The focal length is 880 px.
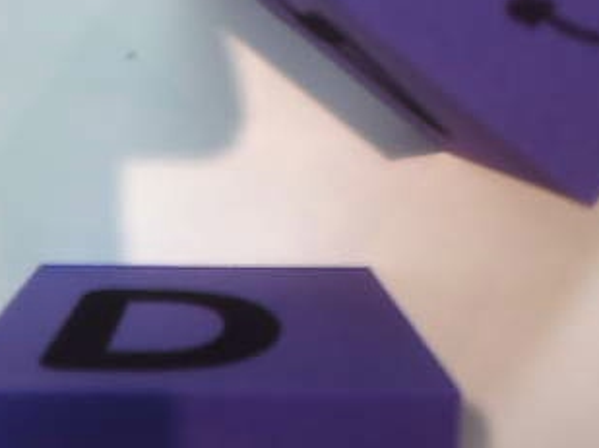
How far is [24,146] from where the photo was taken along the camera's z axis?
127mm

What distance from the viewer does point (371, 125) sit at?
0.13 meters

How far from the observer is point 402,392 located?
8.6 cm

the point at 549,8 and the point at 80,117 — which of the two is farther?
the point at 80,117

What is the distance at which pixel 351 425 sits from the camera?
0.282 ft

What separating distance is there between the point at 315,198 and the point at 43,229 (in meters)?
0.04

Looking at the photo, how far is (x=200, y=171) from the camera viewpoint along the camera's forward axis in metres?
0.13

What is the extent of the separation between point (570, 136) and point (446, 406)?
28mm

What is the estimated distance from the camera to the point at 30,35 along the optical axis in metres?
0.12

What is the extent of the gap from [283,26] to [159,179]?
0.095 feet

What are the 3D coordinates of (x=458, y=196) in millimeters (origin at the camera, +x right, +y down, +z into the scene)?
(24, -4, 134)

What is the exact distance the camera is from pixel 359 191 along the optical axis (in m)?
0.13

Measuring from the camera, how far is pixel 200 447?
0.09 metres

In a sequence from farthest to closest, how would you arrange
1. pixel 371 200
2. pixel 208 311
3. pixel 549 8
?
pixel 371 200, pixel 208 311, pixel 549 8

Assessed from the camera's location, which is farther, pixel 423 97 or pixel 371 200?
pixel 371 200

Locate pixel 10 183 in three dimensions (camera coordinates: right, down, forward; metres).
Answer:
(-0.043, -0.006, 0.127)

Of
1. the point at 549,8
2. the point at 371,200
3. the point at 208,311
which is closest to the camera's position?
the point at 549,8

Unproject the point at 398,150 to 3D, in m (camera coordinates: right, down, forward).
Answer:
(0.015, -0.011, 0.132)

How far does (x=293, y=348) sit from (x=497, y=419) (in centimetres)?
5.8

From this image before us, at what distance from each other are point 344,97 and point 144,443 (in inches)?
2.52

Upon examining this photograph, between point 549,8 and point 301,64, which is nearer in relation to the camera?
point 549,8

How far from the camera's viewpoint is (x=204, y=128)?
0.13 meters
